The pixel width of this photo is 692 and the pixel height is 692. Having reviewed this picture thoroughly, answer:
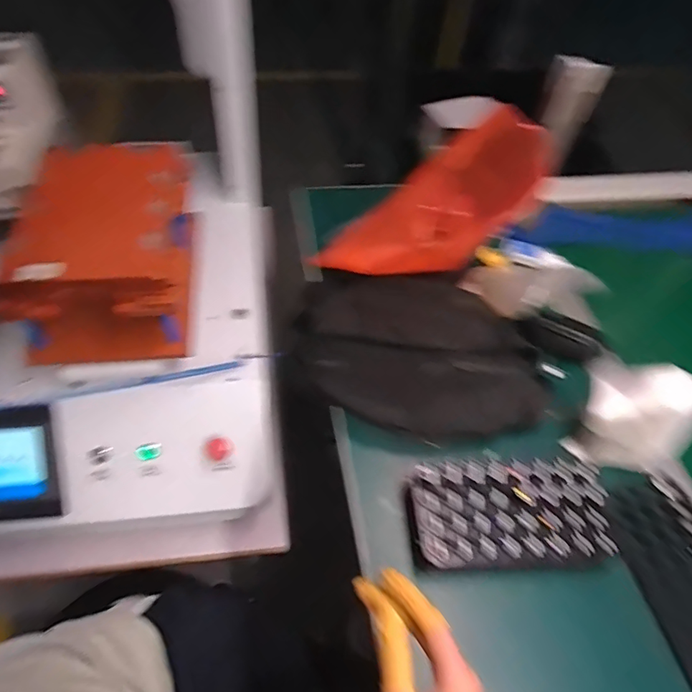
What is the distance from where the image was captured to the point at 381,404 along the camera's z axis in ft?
2.05

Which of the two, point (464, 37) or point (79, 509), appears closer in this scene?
point (79, 509)

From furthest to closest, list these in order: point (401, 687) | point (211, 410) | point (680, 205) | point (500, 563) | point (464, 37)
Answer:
point (464, 37)
point (680, 205)
point (211, 410)
point (500, 563)
point (401, 687)

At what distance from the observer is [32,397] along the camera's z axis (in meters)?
0.59

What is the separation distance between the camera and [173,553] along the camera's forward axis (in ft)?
2.28

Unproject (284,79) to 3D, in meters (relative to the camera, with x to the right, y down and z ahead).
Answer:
(-0.267, -1.146, 2.130)

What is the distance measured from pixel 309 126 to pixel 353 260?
1.80 metres

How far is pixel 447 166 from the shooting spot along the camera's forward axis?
1.850 ft

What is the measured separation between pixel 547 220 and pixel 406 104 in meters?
1.41

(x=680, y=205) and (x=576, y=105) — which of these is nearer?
(x=576, y=105)

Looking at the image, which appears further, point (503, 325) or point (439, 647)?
point (503, 325)

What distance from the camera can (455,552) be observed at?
48.2cm

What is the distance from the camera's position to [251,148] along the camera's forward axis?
32.37 inches

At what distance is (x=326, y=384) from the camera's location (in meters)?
0.65

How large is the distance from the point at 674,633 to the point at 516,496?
181mm

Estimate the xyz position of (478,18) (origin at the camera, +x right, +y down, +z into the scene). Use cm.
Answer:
(44.5, -110.5, 170.4)

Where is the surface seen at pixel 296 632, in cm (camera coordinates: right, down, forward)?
(-6.0, 34.3, 59.5)

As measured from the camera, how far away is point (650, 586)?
510 millimetres

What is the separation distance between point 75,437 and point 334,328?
0.35 m

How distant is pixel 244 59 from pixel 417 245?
0.43 m

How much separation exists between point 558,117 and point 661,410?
423mm

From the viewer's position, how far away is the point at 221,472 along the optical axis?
2.107 feet

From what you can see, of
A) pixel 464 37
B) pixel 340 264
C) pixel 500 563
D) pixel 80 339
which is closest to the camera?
pixel 500 563
